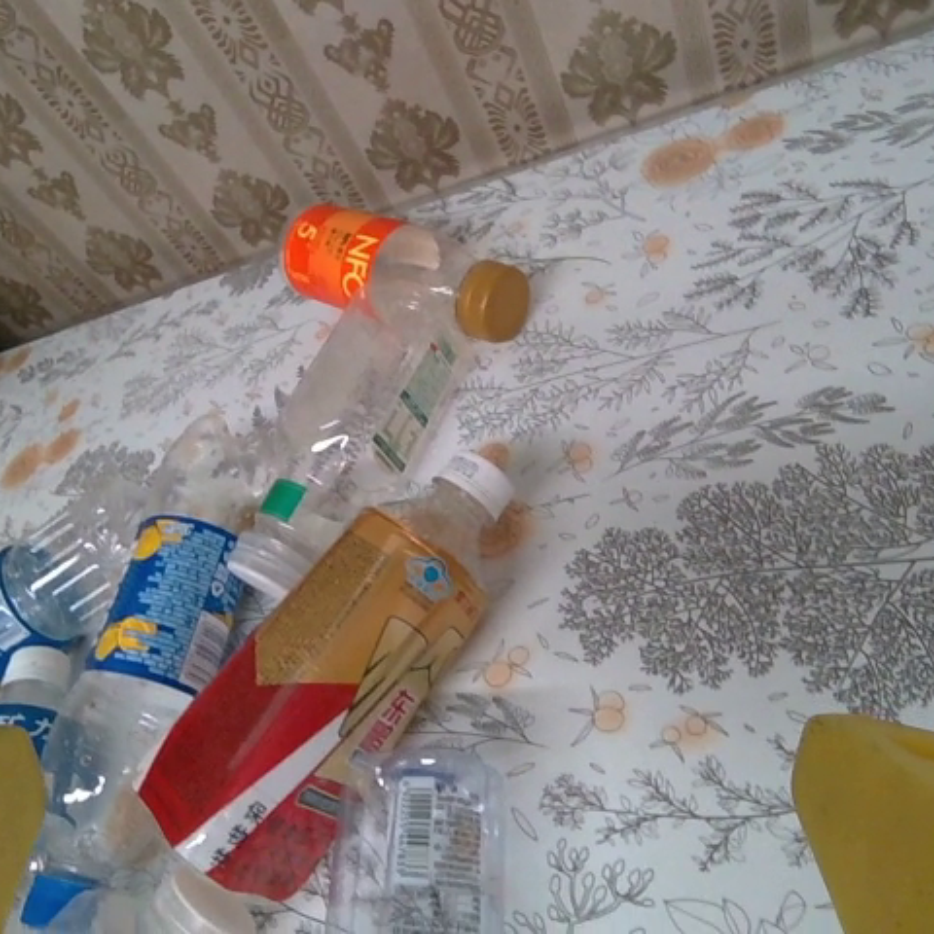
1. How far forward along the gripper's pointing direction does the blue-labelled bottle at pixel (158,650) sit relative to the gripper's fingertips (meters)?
Around 0.192 meters forward.
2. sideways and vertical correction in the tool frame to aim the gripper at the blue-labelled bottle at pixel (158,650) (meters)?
Go 0.107 meters left and 0.137 meters down.
